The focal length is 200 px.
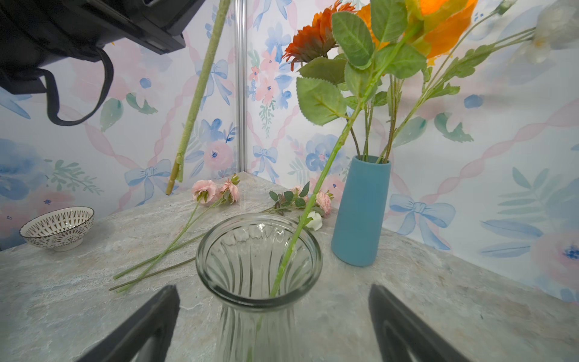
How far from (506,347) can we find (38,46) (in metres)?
0.646

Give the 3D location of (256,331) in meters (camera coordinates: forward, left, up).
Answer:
(0.164, 0.014, -0.114)

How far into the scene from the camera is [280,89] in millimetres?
747

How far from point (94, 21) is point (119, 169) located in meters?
0.595

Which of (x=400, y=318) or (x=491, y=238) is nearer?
(x=400, y=318)

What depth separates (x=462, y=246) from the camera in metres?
0.504

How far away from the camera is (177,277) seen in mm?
398

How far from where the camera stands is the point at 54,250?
0.442 meters

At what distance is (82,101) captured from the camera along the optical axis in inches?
19.83

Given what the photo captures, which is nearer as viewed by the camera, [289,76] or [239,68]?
[289,76]

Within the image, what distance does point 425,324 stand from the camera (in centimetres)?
6.7

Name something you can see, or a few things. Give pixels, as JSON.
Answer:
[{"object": "patterned bowl", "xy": [58, 227]}]

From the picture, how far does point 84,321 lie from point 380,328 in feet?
1.432

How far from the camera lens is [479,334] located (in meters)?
0.330

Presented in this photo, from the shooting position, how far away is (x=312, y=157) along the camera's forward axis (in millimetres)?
726

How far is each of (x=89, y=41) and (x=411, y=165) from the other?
0.635 metres

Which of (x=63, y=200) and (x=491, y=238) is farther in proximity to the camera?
(x=63, y=200)

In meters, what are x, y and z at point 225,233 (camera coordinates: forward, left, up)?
(0.188, 0.045, -0.046)
